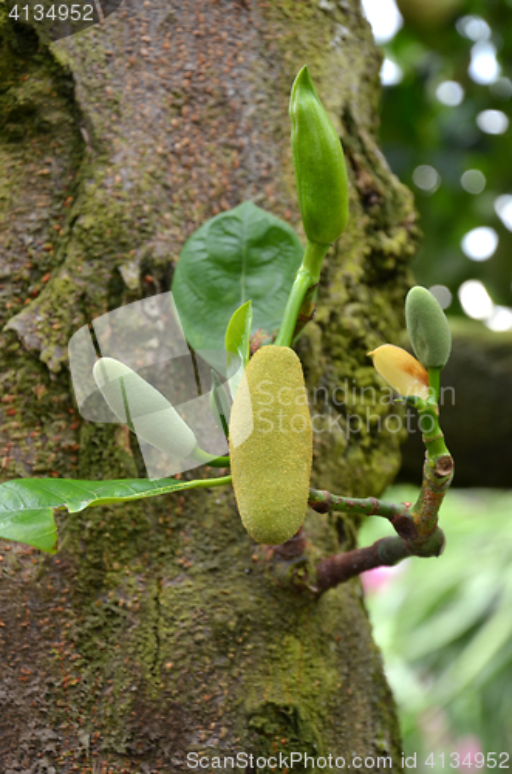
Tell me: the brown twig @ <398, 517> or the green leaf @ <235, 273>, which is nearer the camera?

brown twig

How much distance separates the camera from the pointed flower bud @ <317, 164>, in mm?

440

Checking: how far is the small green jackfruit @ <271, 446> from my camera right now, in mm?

399

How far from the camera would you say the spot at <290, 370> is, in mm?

415

